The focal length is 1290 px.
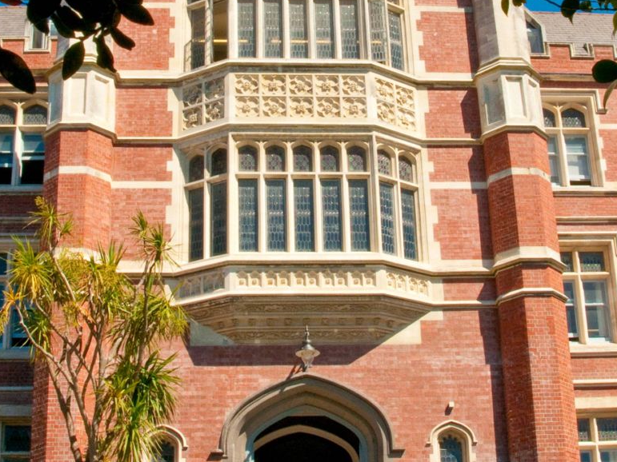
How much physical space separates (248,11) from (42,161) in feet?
17.6

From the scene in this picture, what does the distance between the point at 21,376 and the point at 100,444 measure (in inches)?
294

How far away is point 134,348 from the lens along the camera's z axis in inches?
695

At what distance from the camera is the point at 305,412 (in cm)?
2305

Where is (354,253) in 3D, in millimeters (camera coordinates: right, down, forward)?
(813, 399, 22632)

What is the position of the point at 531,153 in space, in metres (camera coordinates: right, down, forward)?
(4.19, -1.45, 24.26)

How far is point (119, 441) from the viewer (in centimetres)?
1706

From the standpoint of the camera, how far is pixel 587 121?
27.5 meters

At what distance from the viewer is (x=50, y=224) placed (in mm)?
18828

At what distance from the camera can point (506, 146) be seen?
24.2 m

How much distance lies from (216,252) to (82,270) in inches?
189

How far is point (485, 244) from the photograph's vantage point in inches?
942

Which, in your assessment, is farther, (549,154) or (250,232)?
(549,154)

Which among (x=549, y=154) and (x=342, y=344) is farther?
(x=549, y=154)

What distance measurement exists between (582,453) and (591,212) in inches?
197

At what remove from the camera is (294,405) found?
2282cm

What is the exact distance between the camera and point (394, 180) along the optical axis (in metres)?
23.6

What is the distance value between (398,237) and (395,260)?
0.71 m

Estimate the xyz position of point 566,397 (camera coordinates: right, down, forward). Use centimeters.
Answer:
(451, 291, 2259)

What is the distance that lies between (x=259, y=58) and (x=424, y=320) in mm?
5704
